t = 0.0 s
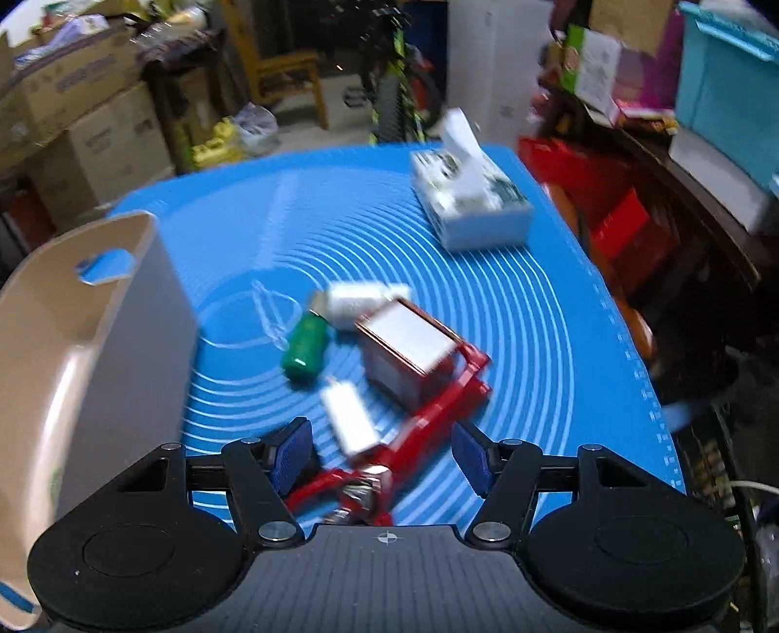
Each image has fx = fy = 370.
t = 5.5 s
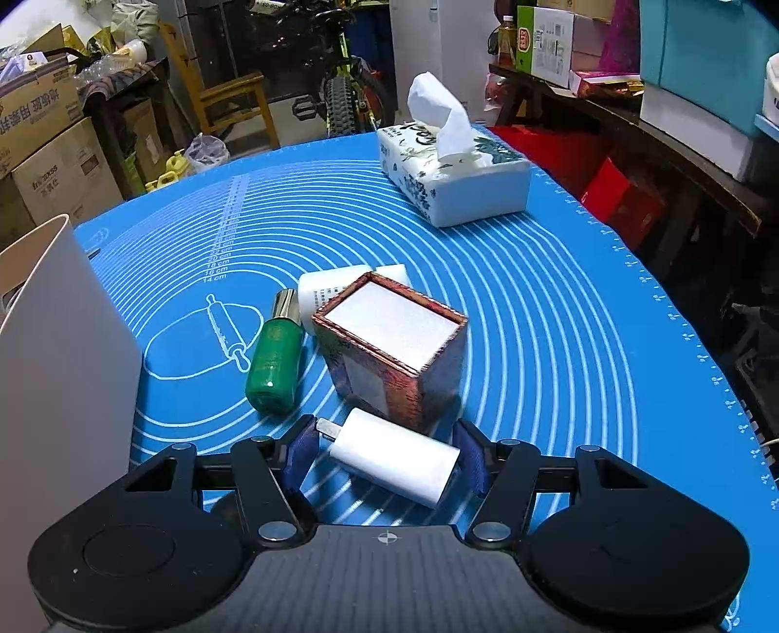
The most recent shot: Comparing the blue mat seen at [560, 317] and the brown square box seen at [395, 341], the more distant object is the blue mat.
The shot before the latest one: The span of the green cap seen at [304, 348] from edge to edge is 0.029 m.
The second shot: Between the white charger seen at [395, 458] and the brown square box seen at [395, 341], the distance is 0.045 m.
